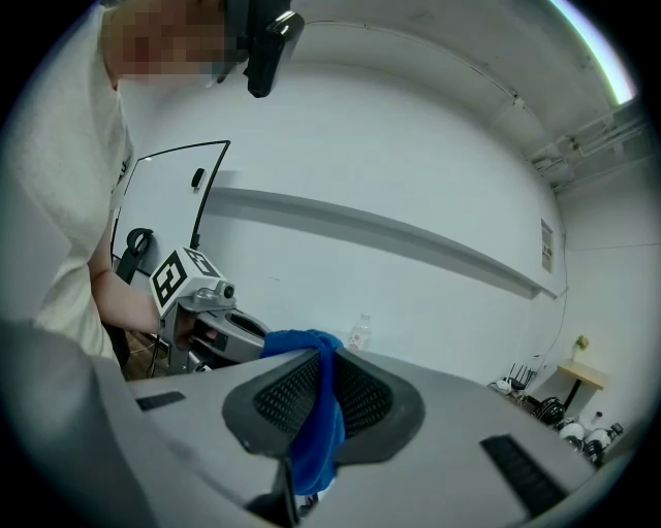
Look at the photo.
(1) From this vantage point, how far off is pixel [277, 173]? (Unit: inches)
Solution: 31.1 in, roughly.
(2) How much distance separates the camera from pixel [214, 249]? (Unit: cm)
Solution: Looks like 92.4 cm.
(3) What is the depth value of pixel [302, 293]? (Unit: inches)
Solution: I'd estimate 37.2 in.
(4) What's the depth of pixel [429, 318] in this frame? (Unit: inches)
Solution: It's about 37.9 in away.
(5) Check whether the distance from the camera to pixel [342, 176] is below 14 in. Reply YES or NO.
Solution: NO
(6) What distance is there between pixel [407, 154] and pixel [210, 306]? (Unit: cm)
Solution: Around 119.6 cm.
